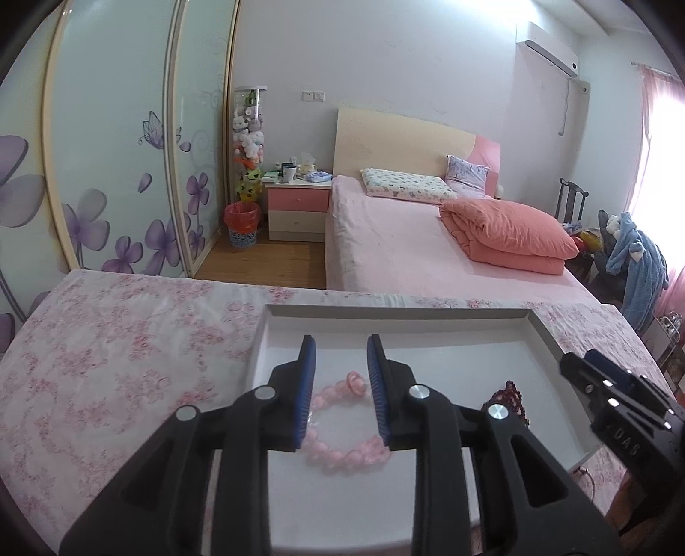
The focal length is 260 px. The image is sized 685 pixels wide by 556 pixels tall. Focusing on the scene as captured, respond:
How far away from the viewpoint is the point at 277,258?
5.785 ft

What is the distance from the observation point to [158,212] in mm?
1078

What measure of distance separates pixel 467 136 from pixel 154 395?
8.032 ft

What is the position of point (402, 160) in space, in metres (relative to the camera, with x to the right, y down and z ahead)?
(0.488, -0.954, 1.927)

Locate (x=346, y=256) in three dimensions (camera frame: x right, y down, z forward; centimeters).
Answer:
(2.2, -8.9, 105.1)

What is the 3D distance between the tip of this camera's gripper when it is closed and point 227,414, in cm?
7.3

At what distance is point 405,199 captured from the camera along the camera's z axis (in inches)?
65.68

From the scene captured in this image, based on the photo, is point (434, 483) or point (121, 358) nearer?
point (434, 483)

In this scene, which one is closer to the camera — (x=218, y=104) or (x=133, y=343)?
(x=133, y=343)

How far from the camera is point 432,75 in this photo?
157.4 centimetres

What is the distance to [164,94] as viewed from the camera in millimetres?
832

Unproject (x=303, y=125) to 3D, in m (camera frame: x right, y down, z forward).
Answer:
(-0.300, -1.204, 1.803)

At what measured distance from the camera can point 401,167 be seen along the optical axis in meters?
1.954

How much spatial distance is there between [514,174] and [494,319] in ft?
8.542

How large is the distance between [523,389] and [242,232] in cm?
184.9

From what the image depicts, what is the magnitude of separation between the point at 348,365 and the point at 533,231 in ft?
4.053

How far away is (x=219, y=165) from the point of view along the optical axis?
5.737ft

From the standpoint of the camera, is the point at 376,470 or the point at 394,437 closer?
the point at 394,437

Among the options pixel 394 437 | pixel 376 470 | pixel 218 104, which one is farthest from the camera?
pixel 218 104

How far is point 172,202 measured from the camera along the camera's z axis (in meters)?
1.188

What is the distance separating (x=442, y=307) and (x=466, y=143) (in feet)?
7.225

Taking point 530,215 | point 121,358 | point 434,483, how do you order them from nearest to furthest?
point 434,483, point 121,358, point 530,215

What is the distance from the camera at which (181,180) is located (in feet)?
4.019

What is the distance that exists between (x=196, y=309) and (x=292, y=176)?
1.708 m

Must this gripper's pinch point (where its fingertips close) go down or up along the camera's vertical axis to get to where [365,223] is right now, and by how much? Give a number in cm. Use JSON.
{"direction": "up", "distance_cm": 31.8}

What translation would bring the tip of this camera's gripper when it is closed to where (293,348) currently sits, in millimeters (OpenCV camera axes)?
(-46, 32, 113)

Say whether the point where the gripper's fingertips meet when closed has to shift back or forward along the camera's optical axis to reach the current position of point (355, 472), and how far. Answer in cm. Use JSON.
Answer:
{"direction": "forward", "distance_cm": 2.0}
